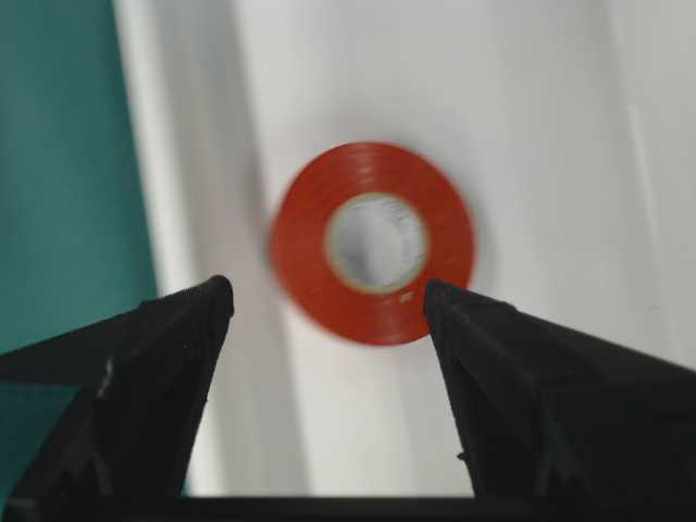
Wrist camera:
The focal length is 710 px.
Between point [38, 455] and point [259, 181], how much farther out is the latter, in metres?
0.187 metres
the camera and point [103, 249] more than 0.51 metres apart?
no
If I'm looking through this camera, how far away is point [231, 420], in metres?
0.246 metres
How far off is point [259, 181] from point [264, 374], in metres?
0.072 metres
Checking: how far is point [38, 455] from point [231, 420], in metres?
0.172 metres
